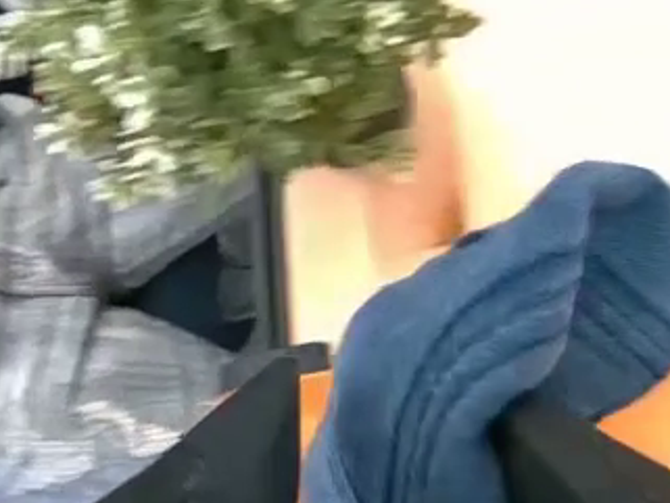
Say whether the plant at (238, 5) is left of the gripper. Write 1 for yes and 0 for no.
1
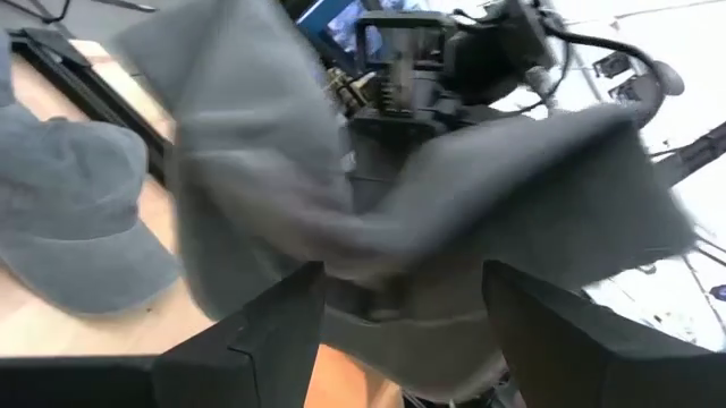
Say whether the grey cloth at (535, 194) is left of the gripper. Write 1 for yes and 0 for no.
0
